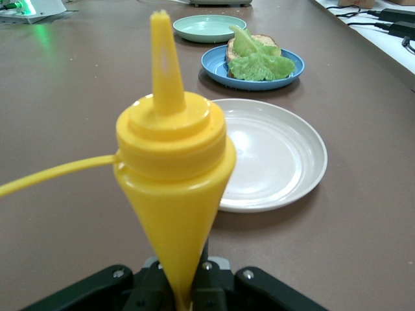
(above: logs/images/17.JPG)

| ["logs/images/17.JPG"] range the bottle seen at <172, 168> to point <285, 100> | 39.1 cm. |
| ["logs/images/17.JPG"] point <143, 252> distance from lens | 22.3 cm. |
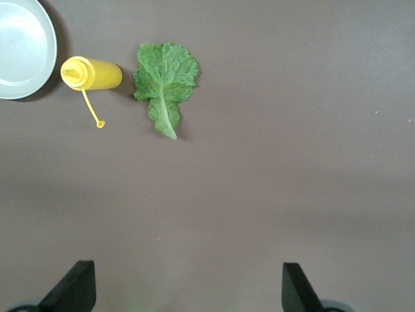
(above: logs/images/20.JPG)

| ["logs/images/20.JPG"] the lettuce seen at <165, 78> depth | 56.8 cm. |
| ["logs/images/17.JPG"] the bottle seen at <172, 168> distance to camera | 7.6 cm. |
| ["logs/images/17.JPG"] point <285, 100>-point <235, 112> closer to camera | Point <235, 112>. |
